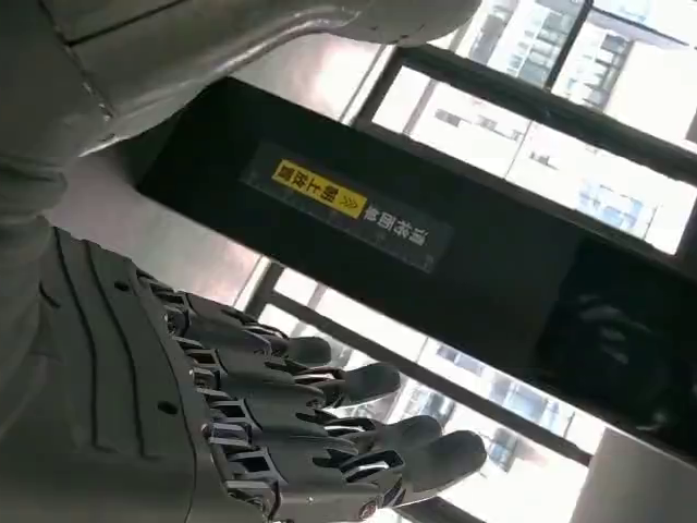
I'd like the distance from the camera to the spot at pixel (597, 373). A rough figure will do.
0.38 m
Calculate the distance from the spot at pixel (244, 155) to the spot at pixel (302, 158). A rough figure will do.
0.06 m
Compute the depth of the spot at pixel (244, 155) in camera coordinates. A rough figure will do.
0.47 m
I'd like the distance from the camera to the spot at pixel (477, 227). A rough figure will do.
0.42 m
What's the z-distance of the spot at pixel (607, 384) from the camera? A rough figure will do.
0.38 m
